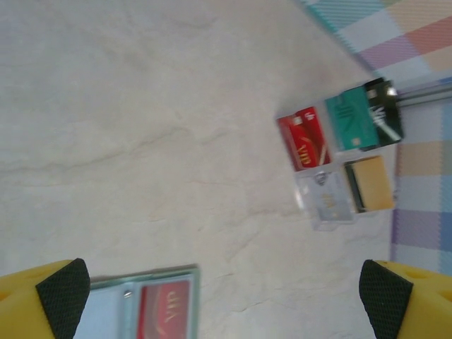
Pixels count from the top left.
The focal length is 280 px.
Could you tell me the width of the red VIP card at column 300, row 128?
Measured across, the red VIP card at column 300, row 128 comes to 5.4 cm.
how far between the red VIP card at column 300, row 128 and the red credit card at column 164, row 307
distance from the red VIP card at column 300, row 128 to the red credit card at column 164, row 307 is roughly 28.8 cm
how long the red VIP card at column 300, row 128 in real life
The estimate for the length of the red VIP card at column 300, row 128 is 8.5 cm.
